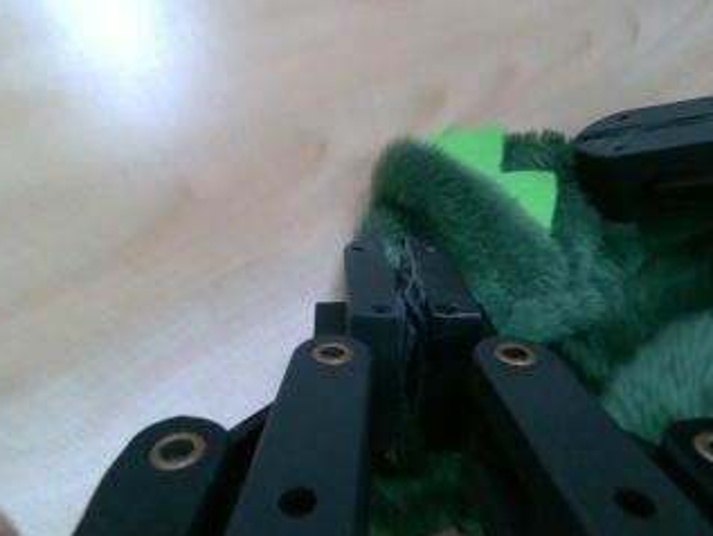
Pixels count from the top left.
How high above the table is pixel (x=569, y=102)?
Measured up from the table, pixel (x=569, y=102) is at 0.000 m.
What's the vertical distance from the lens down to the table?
The camera is 0.111 m above the table.
